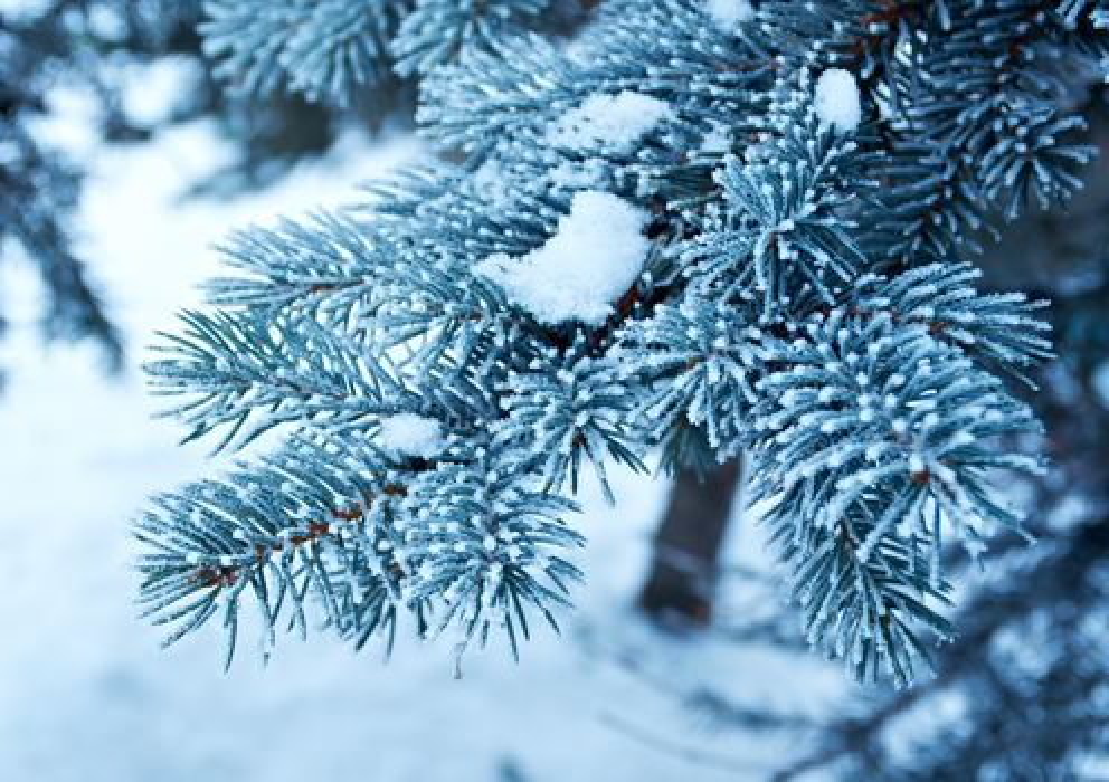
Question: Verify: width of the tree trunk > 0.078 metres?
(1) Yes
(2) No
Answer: 1

